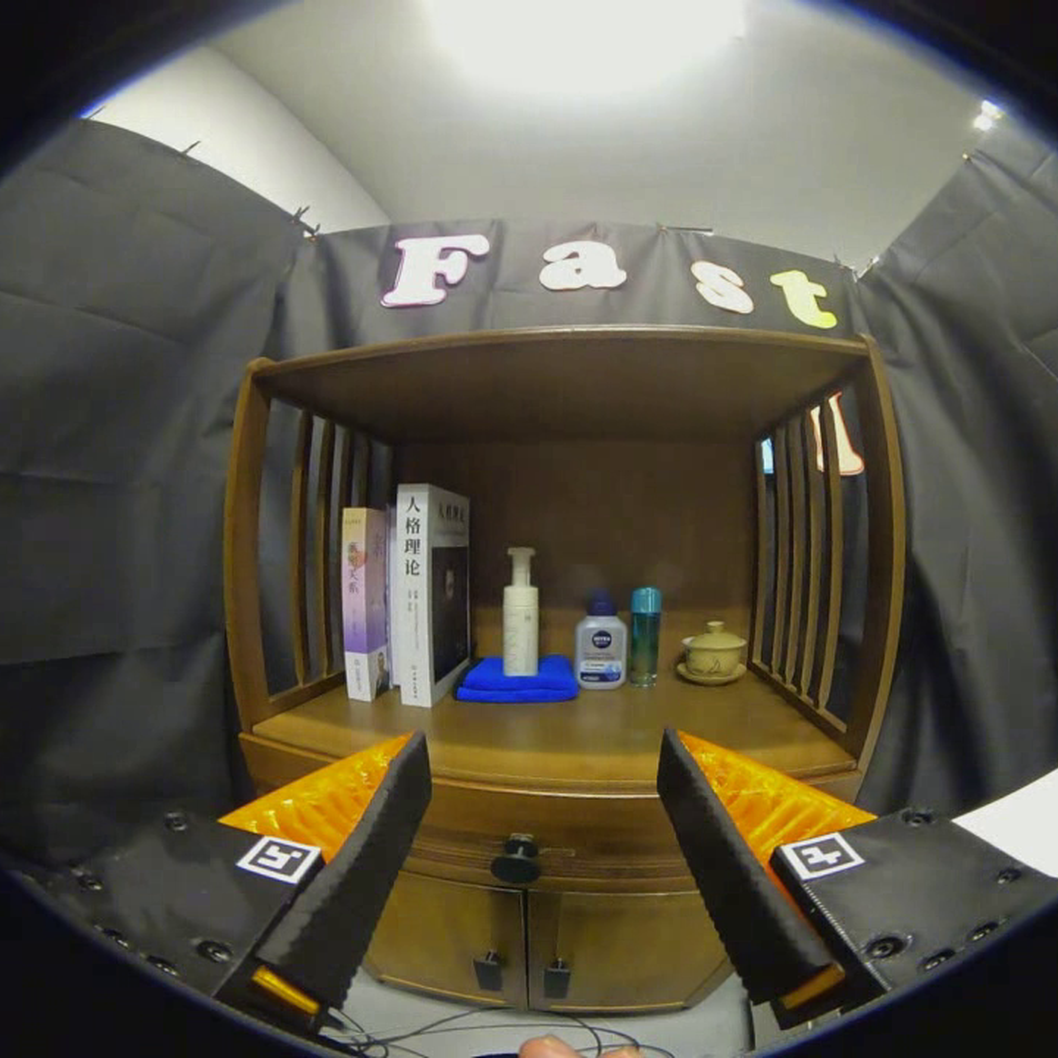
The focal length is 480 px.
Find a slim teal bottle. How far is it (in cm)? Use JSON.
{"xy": [647, 600], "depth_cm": 56.1}
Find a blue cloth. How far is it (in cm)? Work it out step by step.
Pixel: (490, 685)
Edge pixels: (463, 678), (575, 678)
Size in pixels = 575 - 463 = 112 px
Real size ≈ 12.6 cm
Distance = focal length · real size / size in pixels = 480 · 12.6 / 112 = 54.0 cm
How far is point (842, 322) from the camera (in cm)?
92.0
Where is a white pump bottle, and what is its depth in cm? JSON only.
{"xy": [522, 597], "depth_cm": 58.0}
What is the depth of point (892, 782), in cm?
74.7
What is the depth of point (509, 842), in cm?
31.9
